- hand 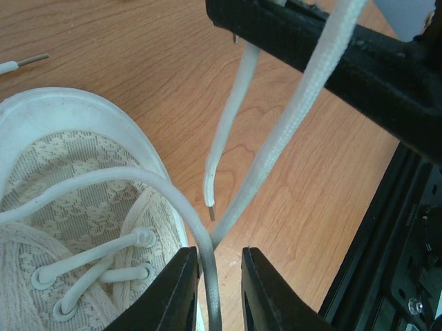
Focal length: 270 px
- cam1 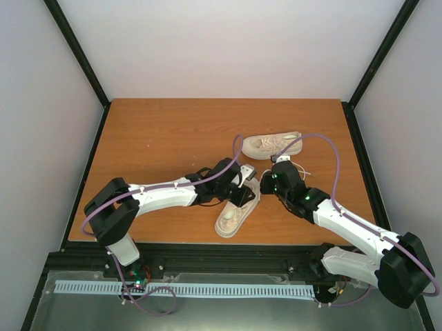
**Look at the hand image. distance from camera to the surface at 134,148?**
About 5.5 inches

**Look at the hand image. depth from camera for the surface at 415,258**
About 10.9 inches

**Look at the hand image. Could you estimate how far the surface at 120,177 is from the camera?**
About 5.2 inches

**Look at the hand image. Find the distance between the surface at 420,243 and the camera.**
About 11.2 inches

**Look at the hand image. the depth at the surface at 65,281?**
About 4.3 inches

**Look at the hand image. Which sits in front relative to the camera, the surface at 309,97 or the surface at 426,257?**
The surface at 309,97

